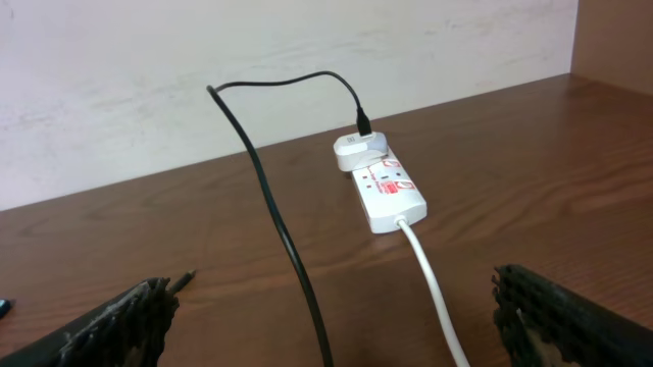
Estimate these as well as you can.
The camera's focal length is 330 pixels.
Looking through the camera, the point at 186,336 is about 29 cm away.
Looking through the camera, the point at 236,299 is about 32 cm away.
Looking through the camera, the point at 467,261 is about 30 cm away.
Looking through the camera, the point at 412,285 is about 29 cm away.
